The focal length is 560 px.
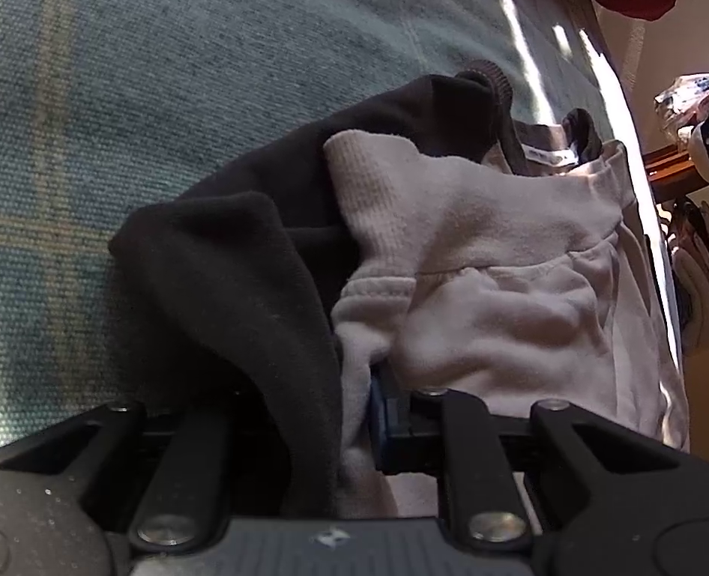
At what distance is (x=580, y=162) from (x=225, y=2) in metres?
0.26

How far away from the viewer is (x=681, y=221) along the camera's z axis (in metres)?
1.10

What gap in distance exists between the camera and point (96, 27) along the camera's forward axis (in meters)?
0.12

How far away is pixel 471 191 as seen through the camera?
0.20 m

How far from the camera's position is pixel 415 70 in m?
0.22

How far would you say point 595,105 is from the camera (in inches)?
19.39

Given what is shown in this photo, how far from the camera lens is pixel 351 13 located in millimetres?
196

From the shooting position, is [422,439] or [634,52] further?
[634,52]

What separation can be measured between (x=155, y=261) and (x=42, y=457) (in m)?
0.04

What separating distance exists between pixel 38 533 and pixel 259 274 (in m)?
0.07

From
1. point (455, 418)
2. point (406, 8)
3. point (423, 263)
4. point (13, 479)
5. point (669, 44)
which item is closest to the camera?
point (13, 479)

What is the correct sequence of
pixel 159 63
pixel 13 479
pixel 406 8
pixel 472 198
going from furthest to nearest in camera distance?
pixel 406 8
pixel 472 198
pixel 159 63
pixel 13 479

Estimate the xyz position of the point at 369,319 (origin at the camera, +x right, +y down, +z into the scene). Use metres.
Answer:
(0.004, 0.008, 0.141)

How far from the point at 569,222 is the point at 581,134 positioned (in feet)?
0.40

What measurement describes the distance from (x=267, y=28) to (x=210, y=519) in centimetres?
14.8

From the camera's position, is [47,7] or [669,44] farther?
[669,44]

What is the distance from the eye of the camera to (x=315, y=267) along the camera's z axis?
14.2cm

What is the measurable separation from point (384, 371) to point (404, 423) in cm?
3.0

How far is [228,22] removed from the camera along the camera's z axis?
0.15 m

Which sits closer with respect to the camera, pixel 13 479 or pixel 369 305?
pixel 13 479

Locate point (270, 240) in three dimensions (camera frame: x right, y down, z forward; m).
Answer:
(-0.017, -0.010, 0.115)

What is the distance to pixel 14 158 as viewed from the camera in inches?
3.89

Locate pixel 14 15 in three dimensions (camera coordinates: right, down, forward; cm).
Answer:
(-7.8, -6.1, 10.0)
